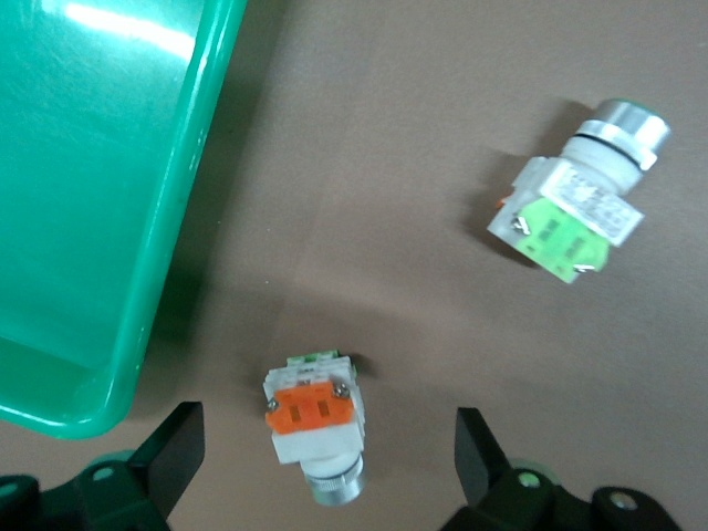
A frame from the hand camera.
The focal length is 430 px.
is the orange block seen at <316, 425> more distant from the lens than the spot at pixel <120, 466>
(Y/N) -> Y
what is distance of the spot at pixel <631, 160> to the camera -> 14.5 centimetres
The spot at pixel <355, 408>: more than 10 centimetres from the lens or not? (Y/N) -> Y
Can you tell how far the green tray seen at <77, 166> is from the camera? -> 17.5 centimetres
